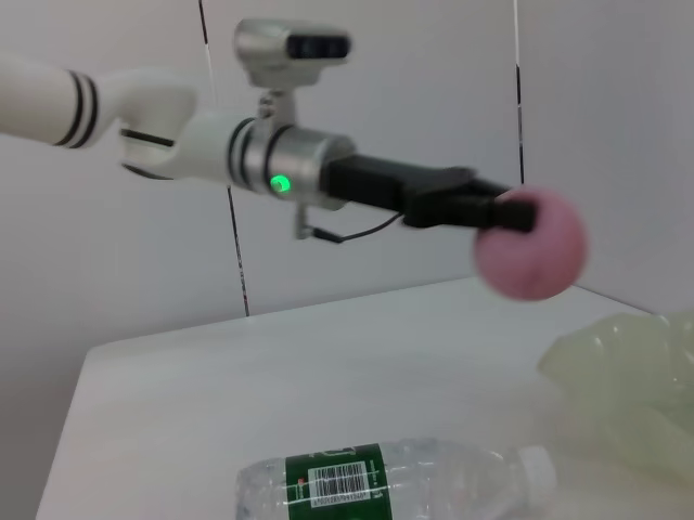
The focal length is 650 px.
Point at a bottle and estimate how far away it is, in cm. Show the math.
Location: (401, 483)
Opposite edges: (236, 478), (554, 478)
Span in pixels = 554 - 236 = 318 px
Actual span: about 17.7 cm
Depth = focal length * actual span / span in pixels = 650 * 17.7 / 318 = 36.2 cm
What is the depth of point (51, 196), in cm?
77.2
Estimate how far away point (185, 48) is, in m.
0.768
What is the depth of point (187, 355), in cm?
73.3
